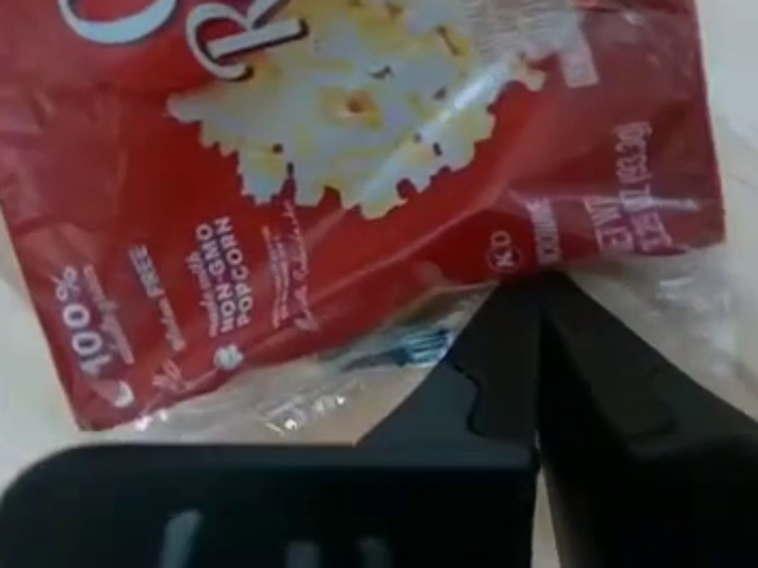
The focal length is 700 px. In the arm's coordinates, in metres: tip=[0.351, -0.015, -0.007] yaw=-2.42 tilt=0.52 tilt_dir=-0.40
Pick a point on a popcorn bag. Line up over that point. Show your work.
Popcorn bag: pixel (319, 13)
Spot straight below the gripper: (529, 303)
Gap right in the image ≈ -0.025 m
Gap up in the image ≈ 0.040 m
Image right, in the arm's axes = (cos(yaw), sin(yaw)) = (cos(-2.42), sin(-2.42)) = (-0.751, -0.661)
Image up, in the arm's axes = (-sin(yaw), cos(yaw)) = (0.661, -0.751)
Move = gap right × image right + gap up × image up = -0.025 × (-0.751, -0.661) + 0.040 × (0.661, -0.751) = (0.045, -0.014) m
Target = tip + move = (0.351, -0.015) + (0.045, -0.014) = (0.396, -0.029) m
Length of the move = √(0.045² + (-0.014)²) = 0.047 m
Lined up to begin with (within 0.02 m)? 0.047 ≥ 0.02, so no
